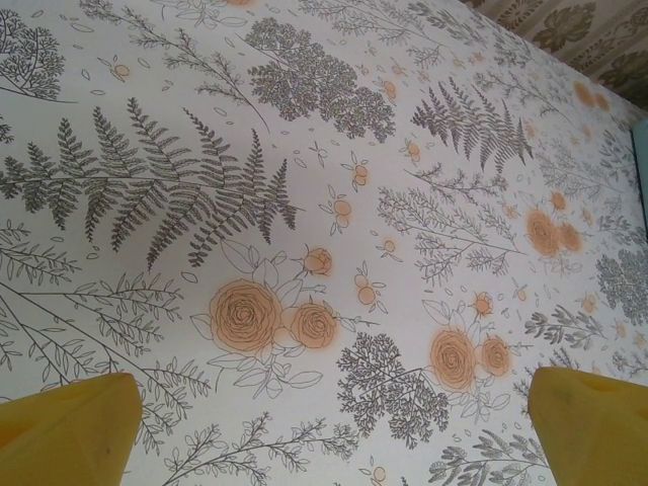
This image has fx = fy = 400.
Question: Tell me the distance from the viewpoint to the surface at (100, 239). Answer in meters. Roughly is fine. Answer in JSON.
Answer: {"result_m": 0.19}

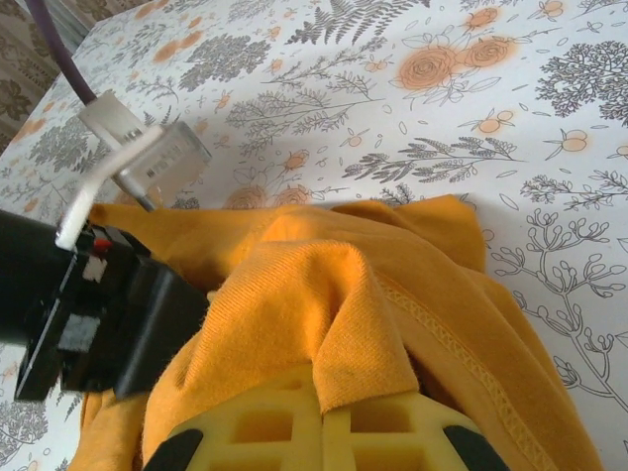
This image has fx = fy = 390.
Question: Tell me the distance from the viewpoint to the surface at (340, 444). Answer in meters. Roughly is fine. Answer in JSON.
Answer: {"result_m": 0.06}

